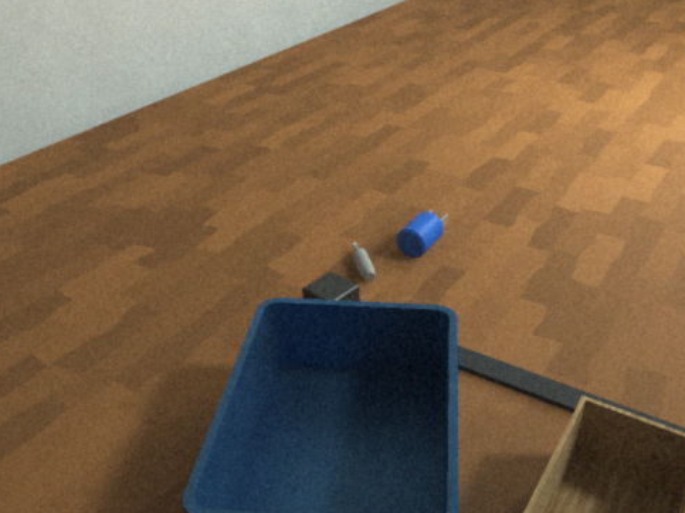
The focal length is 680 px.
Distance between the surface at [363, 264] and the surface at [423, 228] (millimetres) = 49
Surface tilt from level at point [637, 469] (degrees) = 90
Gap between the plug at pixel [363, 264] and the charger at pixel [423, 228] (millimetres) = 23
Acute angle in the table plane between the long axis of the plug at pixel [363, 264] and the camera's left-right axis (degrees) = 77
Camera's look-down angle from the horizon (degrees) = 33
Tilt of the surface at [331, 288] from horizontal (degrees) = 0
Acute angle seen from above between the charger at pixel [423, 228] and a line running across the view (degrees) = 57
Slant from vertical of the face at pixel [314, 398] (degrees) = 90
